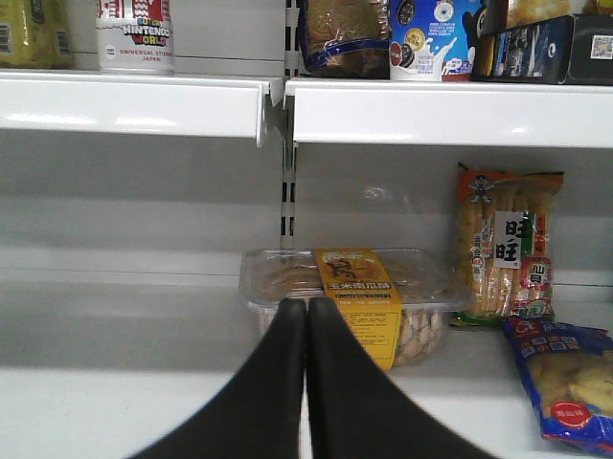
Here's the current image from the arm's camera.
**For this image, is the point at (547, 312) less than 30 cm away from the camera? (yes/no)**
No.

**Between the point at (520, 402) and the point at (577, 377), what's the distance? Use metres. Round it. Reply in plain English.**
The point at (520, 402) and the point at (577, 377) sit about 0.06 m from each other.

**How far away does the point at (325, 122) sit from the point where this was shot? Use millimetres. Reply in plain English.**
The z-distance from the camera to the point at (325, 122) is 243 mm.

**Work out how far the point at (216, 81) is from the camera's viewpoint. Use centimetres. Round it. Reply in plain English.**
The point at (216, 81) lies at roughly 27 cm from the camera.

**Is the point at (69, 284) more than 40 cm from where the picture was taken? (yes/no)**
Yes.

